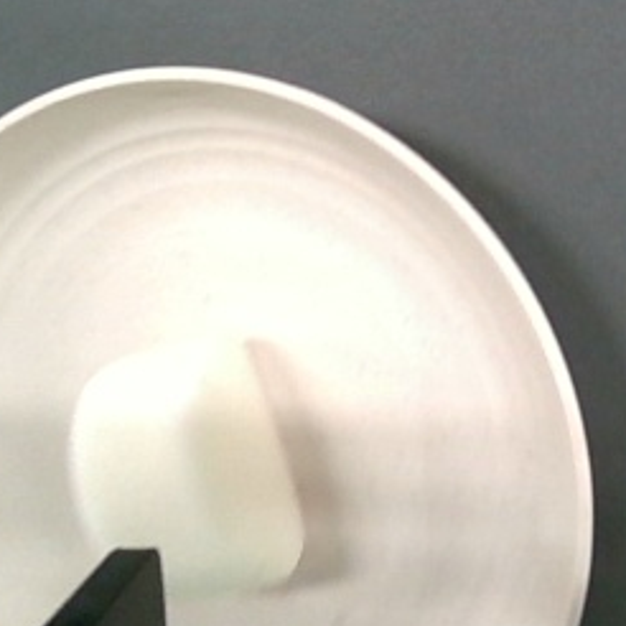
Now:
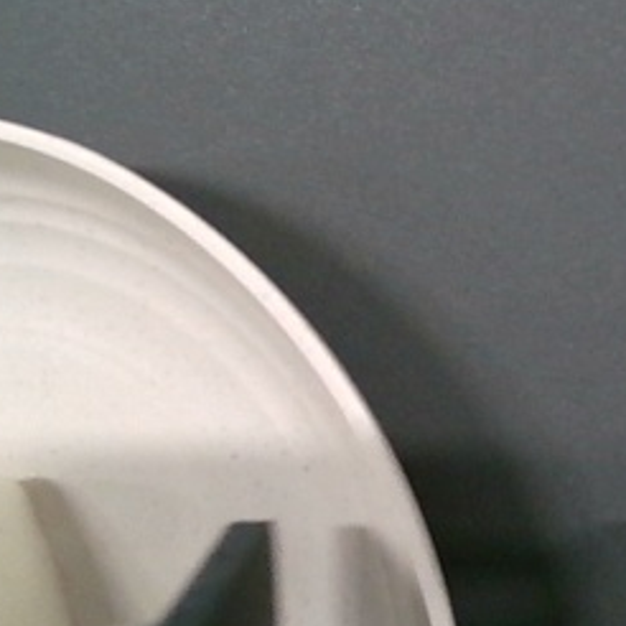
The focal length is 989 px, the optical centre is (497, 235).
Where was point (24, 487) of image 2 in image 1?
[245, 346]
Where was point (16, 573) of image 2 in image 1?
[252, 402]
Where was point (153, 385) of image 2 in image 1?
[345, 270]
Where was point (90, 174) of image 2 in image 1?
[318, 115]
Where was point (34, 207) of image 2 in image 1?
[260, 139]
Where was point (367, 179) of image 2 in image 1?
[504, 122]
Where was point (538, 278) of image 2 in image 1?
out of view
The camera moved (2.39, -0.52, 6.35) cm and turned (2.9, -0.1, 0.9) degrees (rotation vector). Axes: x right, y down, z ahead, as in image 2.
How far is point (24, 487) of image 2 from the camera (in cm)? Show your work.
Match in image 1: (245, 346)
Lens distortion: small
Corrected for the turn = (245, 346) rotated by (-2.9, 0.1, -0.9) degrees = (247, 401)
Parallax in x = 247 - 24 = 223 px
Pixels from centre = 247 - 497 = -250 px
Depth = (focal length * move right - pixels from centre * move ahead) / parallax = (989 * 2.39 - (-250) * 6.35) / 223 = (2363.71 - (-1587.5)) / 223 = 3951.21 / 223 = 17.7 cm
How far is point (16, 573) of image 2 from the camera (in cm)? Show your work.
Match in image 1: (252, 402)
Lens distortion: small
Corrected for the turn = (252, 402) rotated by (-2.9, 0.1, -0.9) degrees = (254, 458)
Parallax in x = 254 - 16 = 238 px
Pixels from centre = 254 - 497 = -243 px
Depth = (focal length * move right - pixels from centre * move ahead) / parallax = (989 * 2.39 - (-243) * 6.35) / 238 = (2363.71 - (-1543.05)) / 238 = 3906.76 / 238 = 16.4 cm
